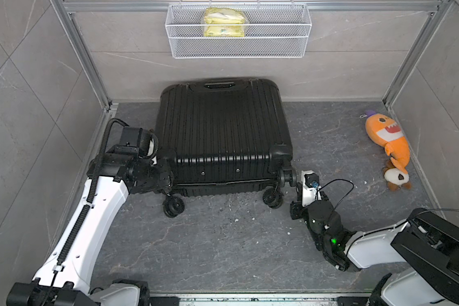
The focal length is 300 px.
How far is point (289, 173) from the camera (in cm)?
79.7
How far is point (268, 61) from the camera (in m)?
1.122
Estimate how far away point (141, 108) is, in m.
1.216
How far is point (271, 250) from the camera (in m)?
0.854
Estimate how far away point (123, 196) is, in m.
0.525
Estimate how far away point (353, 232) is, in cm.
68.9
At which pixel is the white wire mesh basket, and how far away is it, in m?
(210, 30), 0.882 m
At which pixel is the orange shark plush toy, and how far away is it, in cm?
(384, 131), 103.1 cm
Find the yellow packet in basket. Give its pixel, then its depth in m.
(219, 21), 0.895 m
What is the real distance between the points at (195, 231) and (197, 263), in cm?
9.4
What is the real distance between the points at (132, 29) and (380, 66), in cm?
92.9
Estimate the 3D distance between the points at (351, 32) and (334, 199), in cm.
57.3
